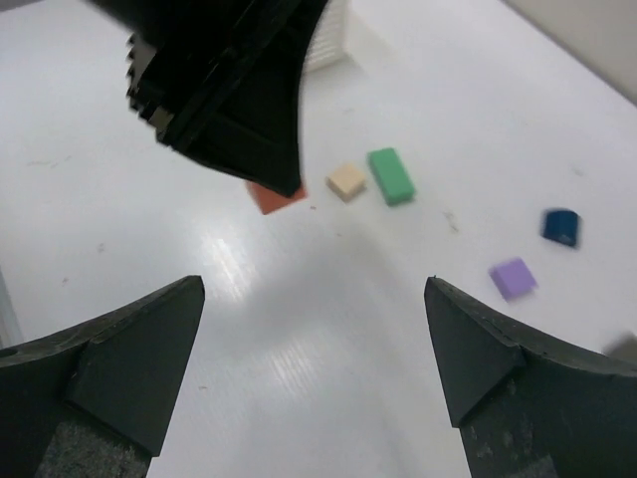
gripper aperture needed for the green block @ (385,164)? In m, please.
0.031 metres.
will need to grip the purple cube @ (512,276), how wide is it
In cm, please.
3.3 centimetres.
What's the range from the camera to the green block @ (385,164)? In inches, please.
15.9 inches.
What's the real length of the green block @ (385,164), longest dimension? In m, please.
0.061 metres.
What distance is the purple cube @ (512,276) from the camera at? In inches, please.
13.9 inches.
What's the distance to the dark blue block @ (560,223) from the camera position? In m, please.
0.382 metres.
